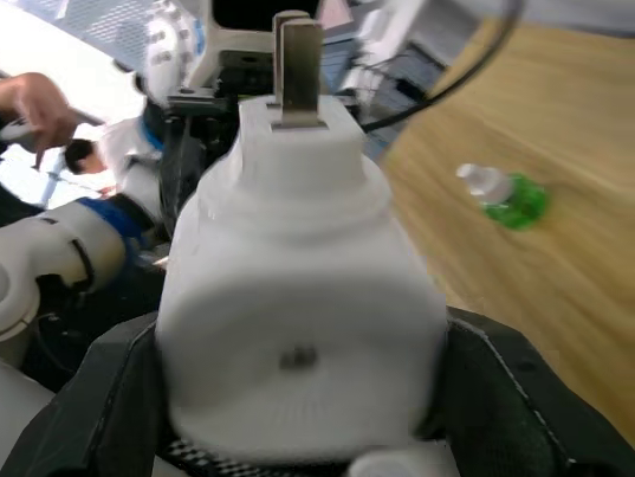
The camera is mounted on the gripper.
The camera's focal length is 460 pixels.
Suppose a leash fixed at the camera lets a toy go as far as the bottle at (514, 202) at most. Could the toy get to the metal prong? yes
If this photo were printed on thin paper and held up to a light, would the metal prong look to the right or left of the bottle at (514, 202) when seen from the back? right
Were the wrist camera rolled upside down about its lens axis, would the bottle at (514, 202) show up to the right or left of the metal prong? left
